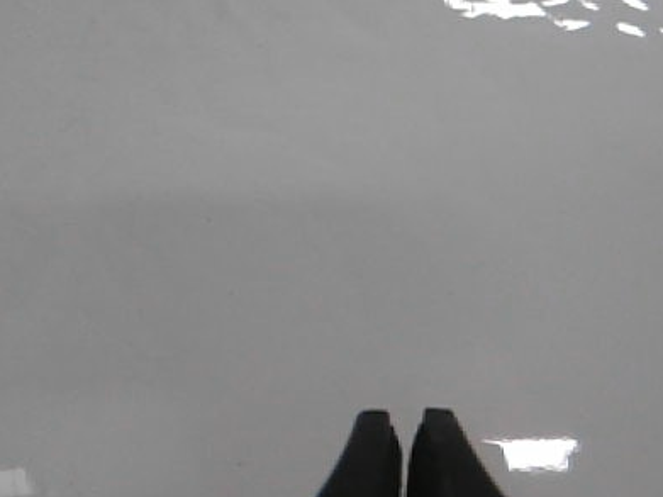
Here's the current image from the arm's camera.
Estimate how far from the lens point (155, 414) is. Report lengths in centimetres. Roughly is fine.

It's roughly 16 cm from the lens.

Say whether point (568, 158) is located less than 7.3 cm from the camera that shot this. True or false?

false

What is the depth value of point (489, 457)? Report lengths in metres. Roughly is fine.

Its depth is about 0.16 m.

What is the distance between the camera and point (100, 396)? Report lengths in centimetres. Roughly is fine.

16 cm or so.

